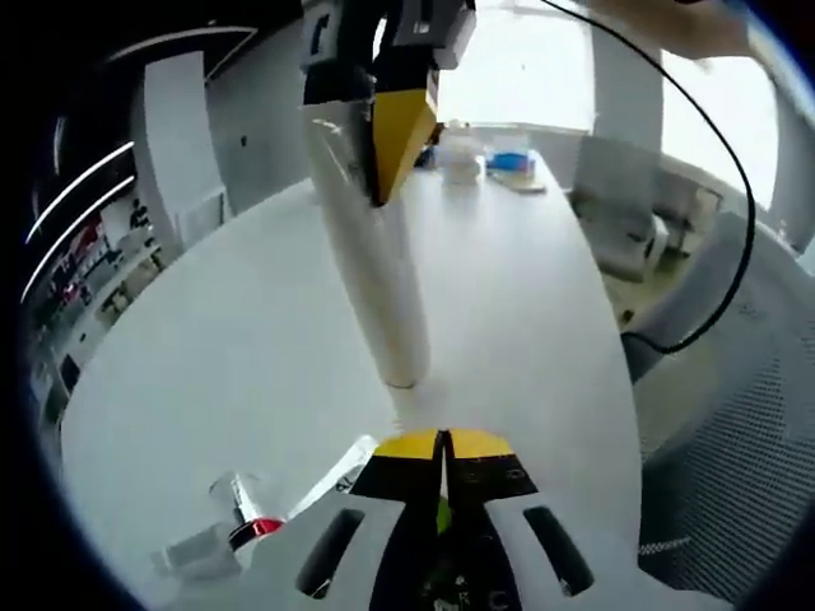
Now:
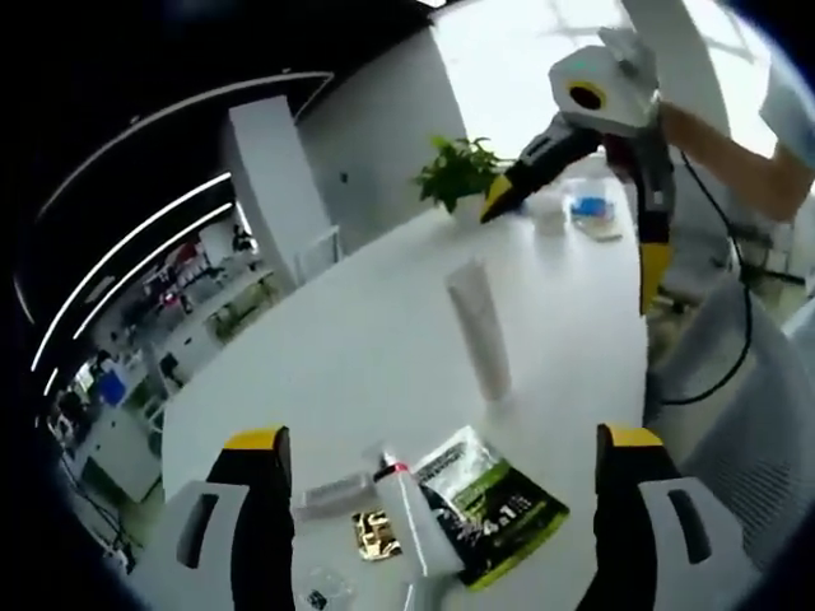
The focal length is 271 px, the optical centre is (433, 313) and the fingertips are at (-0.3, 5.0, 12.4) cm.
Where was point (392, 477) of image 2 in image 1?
[249, 548]
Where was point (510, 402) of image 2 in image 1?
[430, 387]
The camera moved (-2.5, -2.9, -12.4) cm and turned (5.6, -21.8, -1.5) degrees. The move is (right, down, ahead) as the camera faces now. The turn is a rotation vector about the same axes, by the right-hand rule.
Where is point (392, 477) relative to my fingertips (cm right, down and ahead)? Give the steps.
In image 1: (249, 548)
Lens distortion: too large to triangulate
Depth by eye ~ 22.8 cm
Right of the camera ~ -4.0 cm
Down from the camera ~ 16.1 cm
Offset = (right, down, depth) - fingertips = (-4.0, 16.1, 22.8) - (-0.3, 5.0, 12.4) = (-3.7, 11.1, 10.4) cm
Would closing now pinch that exact spot? no
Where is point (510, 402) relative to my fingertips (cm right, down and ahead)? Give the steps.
In image 1: (430, 387)
Lens distortion: too large to triangulate
Depth by eye ~ 31.0 cm
Right of the camera ~ 9.3 cm
Down from the camera ~ 10.9 cm
Offset = (right, down, depth) - fingertips = (9.3, 10.9, 31.0) - (-0.3, 5.0, 12.4) = (9.6, 5.9, 18.6) cm
Would closing now pinch that exact spot? no
